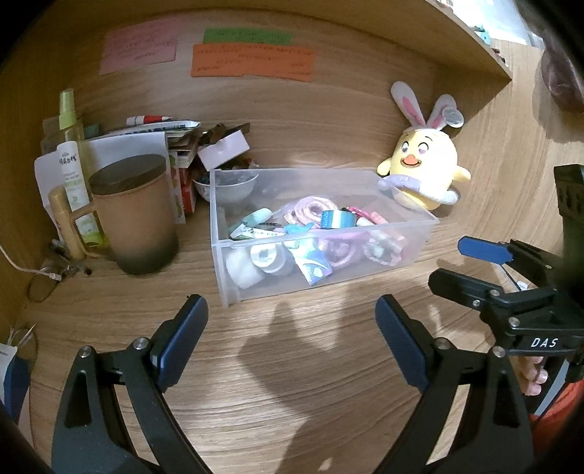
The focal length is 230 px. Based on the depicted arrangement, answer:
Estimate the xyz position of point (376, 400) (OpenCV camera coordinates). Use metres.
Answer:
(0.067, 0.131, 0.132)

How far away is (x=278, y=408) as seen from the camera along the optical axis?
0.416 ft

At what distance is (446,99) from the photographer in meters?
0.33

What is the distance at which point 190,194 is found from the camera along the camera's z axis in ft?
0.95

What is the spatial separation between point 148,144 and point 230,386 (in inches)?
9.88

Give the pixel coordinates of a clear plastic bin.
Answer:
(412,243)

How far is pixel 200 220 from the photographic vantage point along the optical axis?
1.024 feet

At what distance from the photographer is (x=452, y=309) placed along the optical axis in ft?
0.69

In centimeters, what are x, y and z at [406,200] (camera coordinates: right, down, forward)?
(16.2, -5.0, 28.2)

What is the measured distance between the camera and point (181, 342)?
7.6cm

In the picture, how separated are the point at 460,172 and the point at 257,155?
378 mm

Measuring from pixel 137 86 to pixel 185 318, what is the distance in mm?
384

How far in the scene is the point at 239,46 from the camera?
26.1 cm

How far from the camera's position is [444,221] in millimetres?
402

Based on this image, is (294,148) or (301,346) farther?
(294,148)

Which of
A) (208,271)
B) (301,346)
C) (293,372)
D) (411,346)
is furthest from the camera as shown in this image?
(208,271)

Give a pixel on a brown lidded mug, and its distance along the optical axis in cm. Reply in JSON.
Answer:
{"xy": [133, 215], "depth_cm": 17.1}

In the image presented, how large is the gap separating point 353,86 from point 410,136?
15.0 centimetres

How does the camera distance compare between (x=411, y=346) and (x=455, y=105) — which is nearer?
(x=411, y=346)

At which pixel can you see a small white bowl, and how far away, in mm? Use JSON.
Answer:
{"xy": [228, 184], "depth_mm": 292}
